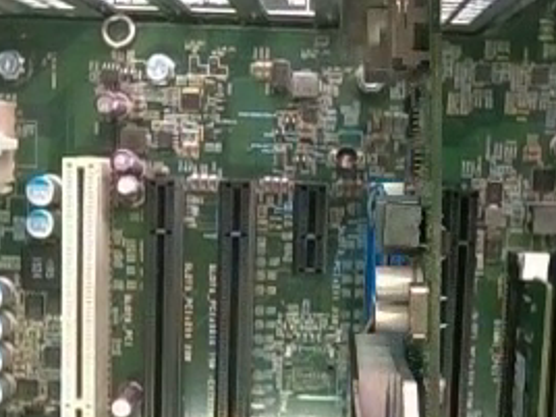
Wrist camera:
Using depth, how far is pixel 368,181 from the green motherboard at 281,127? (Unit: mm)
=> 28 mm.
I need the actual distance from pixel 262,183 to pixel 337,98, not the on-screen one. (Unit: mm)
=> 32 mm.
If I'm looking through this camera, how far away is the green motherboard at 281,127? (Unit: mm)
=> 228 mm.
Estimate depth: pixel 532,403. (Unit: mm)
=> 227 mm.
Find out if pixel 407,123 is farther than 400 mm from the camera
(Y/N)
=> N.
